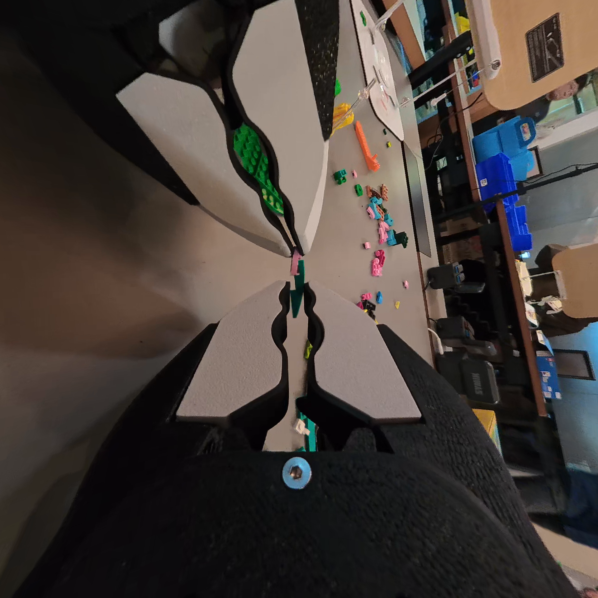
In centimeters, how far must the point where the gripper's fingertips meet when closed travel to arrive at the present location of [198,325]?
6.4

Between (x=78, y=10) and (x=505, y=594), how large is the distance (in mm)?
151

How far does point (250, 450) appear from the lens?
54mm

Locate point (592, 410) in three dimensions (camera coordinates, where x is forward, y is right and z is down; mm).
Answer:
(2670, 3127, 1182)

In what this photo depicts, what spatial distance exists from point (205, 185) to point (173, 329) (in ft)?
0.26

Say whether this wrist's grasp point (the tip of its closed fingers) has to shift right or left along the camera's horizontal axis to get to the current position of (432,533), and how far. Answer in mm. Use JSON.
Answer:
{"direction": "right", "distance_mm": 23}

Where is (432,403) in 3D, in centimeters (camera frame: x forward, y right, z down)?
(6.7, 3.6, 2.8)

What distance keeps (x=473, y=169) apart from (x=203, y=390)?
1940 millimetres

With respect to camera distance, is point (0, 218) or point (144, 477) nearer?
point (144, 477)

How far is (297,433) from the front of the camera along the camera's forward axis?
193 mm

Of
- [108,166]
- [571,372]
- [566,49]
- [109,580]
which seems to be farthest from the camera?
[571,372]

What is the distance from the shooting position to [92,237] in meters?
0.12

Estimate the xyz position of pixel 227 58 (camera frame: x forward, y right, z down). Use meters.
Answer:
(0.083, -0.023, -0.079)

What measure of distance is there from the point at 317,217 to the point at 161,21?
8.6 centimetres

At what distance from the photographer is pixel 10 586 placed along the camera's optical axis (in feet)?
0.28

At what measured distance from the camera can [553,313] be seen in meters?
1.64

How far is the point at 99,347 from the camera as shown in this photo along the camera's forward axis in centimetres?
11.3

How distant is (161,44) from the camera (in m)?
0.09

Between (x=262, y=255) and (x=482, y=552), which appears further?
(x=262, y=255)

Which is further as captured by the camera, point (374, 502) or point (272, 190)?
point (272, 190)

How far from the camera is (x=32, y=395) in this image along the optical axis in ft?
0.31

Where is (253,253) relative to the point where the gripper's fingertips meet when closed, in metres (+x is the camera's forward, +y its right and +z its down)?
(0.043, -0.034, -0.026)

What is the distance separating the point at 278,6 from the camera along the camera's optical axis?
0.246ft

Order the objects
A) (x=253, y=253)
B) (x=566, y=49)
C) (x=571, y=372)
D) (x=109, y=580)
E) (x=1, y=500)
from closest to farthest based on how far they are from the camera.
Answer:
1. (x=109, y=580)
2. (x=1, y=500)
3. (x=253, y=253)
4. (x=566, y=49)
5. (x=571, y=372)

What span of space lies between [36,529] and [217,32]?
0.19 m

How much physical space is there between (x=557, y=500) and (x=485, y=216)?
8.965 ft

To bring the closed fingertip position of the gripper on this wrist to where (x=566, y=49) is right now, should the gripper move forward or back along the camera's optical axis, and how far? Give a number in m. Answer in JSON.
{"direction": "forward", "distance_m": 0.236}
